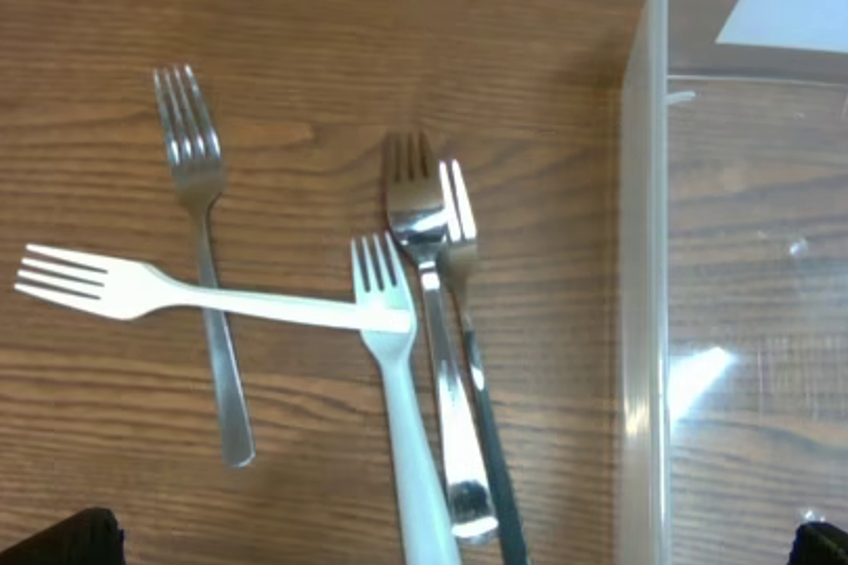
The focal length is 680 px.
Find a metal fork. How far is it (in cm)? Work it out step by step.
Location: (417, 210)
Opposite edges: (401, 136), (485, 541)
Size in the image = √((485 - 401)² + (541 - 136)²) = 414 px
Real size ≈ 18.8 cm
Distance from the camera = focal length · real size / size in the image = 680 · 18.8 / 414 = 30.9 cm
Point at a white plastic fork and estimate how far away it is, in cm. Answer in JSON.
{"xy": [109, 287], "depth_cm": 30.5}
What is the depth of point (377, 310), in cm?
30.0
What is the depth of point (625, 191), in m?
0.319
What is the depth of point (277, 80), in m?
0.335
